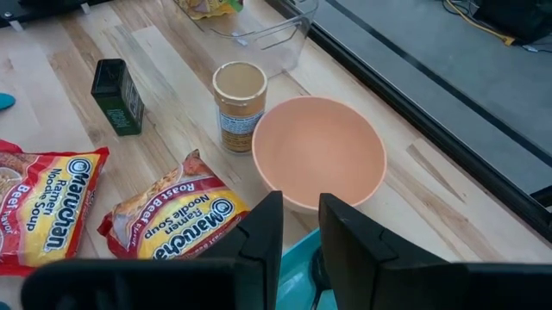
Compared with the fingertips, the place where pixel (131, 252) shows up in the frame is lower.
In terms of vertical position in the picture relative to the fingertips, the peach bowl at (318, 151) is further up.
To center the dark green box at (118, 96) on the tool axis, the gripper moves 18.9 centimetres left and 0.8 centimetres up.
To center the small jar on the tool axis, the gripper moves 4.8 centimetres left and 0.3 centimetres up.
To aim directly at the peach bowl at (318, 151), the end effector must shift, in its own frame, down.
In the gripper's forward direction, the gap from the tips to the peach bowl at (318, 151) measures 25.5 centimetres.
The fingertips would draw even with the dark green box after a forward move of 22.2 centimetres.
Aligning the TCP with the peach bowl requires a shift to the right.
